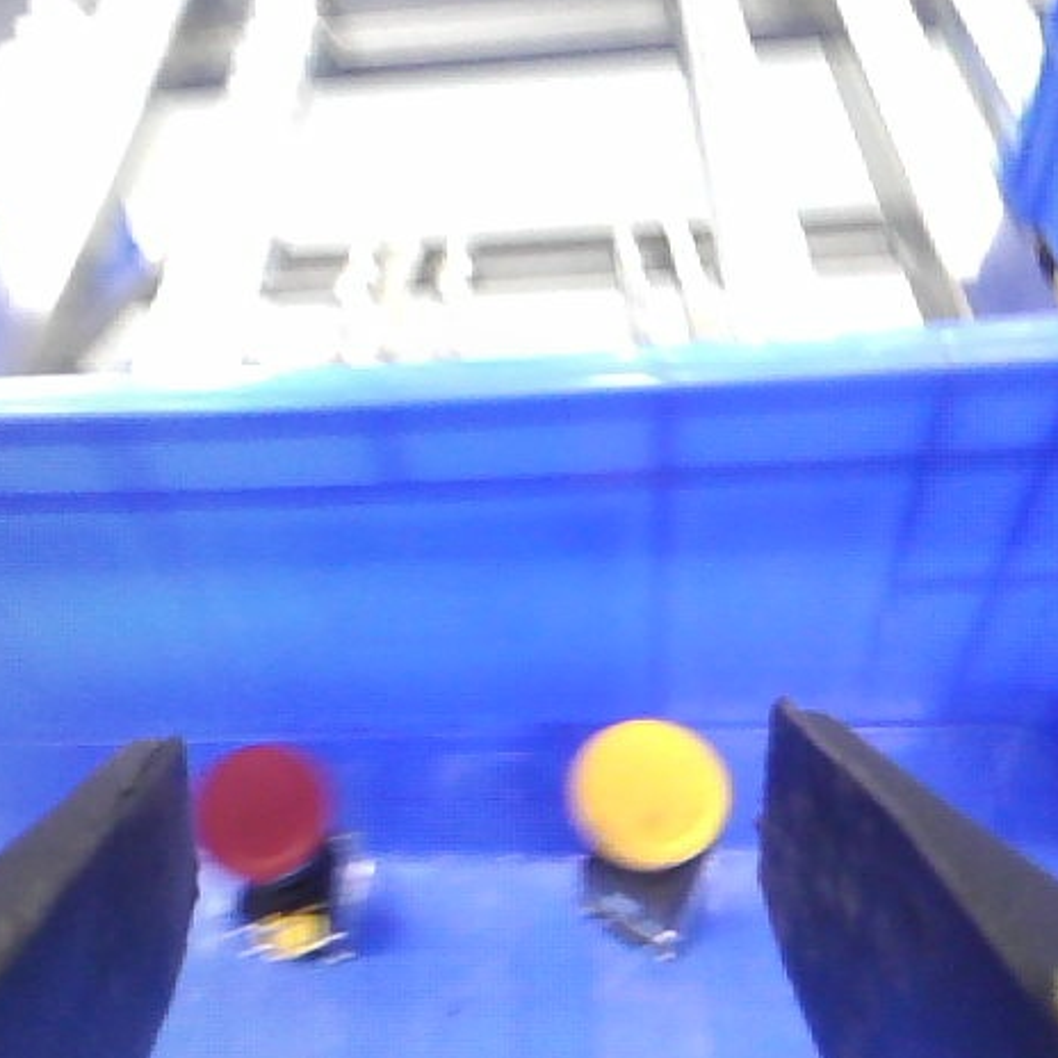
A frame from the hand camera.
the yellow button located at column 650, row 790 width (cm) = 4.1
